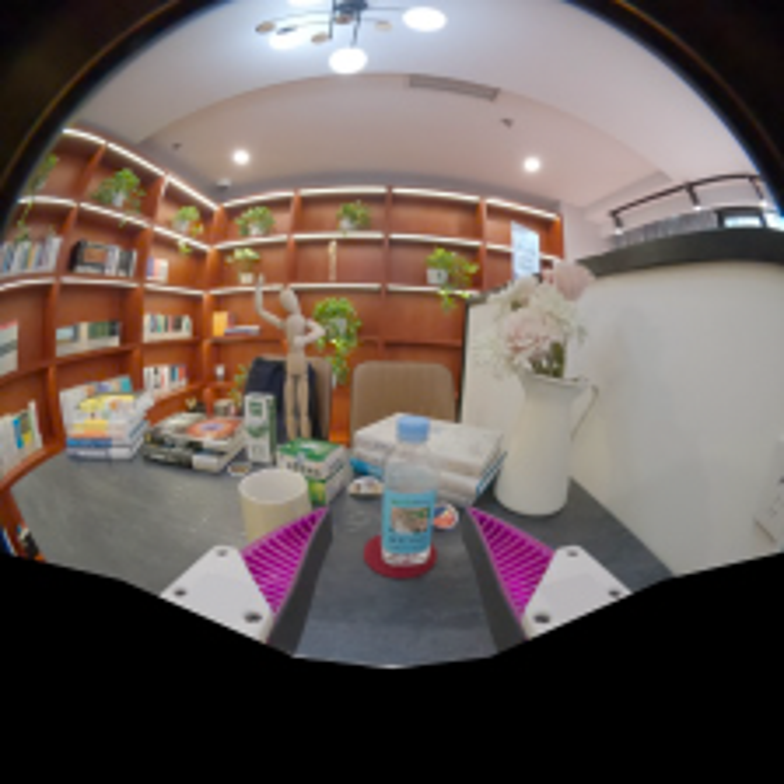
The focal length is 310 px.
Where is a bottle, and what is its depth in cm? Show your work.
Position in the image: (411, 519)
Edge pixels: (386, 491), (435, 491)
Size in the image = 435 - 386 = 49 px
Actual size ≈ 4.3 cm
Depth = focal length · actual size / size in the image = 310 · 4.3 / 49 = 27.2 cm
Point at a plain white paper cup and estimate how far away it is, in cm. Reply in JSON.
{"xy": [274, 509], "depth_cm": 28.0}
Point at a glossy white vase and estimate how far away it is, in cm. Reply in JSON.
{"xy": [533, 481], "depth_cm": 39.5}
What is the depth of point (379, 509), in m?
0.432
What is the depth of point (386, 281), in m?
2.272
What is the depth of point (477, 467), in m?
0.431
